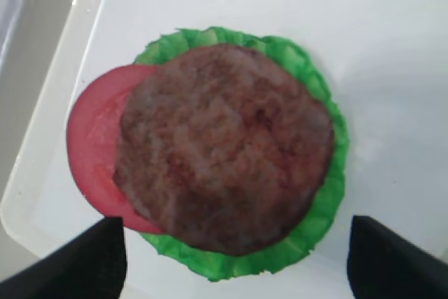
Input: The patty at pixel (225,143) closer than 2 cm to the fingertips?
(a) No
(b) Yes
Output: a
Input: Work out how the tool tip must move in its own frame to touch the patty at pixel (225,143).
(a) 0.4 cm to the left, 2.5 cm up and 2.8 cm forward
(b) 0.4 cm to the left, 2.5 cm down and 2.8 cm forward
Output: a
